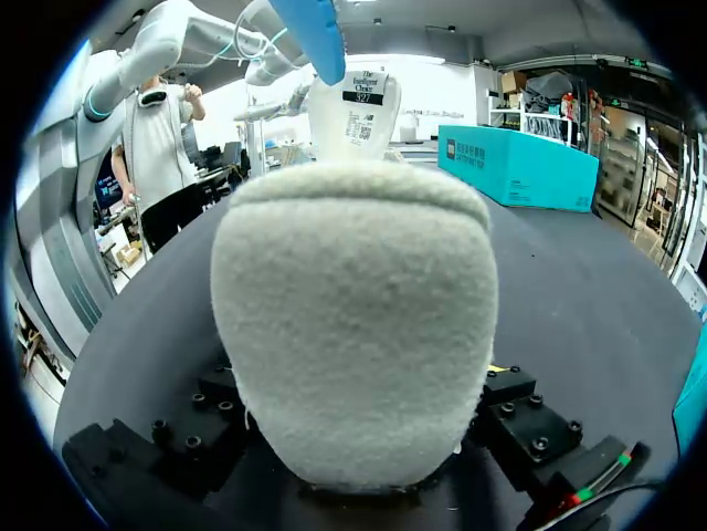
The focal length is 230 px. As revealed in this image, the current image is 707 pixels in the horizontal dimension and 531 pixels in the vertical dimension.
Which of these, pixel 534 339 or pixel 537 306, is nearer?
pixel 534 339

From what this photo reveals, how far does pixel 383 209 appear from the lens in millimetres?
44

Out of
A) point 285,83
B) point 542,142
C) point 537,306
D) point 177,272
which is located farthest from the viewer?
point 285,83

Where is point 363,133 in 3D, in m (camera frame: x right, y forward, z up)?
(-0.003, 0.145, 0.100)

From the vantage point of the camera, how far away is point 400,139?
1.732 m

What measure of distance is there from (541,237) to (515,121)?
4.609 meters

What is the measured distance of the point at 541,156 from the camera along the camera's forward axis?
0.293 m

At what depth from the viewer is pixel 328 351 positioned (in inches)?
1.79

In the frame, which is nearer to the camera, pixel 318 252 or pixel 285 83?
pixel 318 252

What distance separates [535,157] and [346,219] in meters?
0.439

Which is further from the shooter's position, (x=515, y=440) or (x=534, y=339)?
(x=534, y=339)

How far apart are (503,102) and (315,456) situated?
17.730 ft

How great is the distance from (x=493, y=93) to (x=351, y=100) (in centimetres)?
534.9

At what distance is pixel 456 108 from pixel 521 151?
4.288 meters

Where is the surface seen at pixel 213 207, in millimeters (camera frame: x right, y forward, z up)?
(-410, 499, 173)

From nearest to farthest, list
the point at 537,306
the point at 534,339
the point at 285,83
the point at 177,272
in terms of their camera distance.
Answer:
1. the point at 534,339
2. the point at 537,306
3. the point at 177,272
4. the point at 285,83

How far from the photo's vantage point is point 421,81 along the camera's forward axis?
9.873 ft

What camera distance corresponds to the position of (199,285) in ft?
0.693

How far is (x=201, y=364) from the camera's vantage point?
0.129 metres

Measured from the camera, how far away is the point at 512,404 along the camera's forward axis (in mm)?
58

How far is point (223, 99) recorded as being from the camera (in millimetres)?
2326

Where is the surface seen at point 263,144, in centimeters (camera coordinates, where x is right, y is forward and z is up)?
(-96.4, 174.0, 117.6)

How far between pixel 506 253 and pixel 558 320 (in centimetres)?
10.4
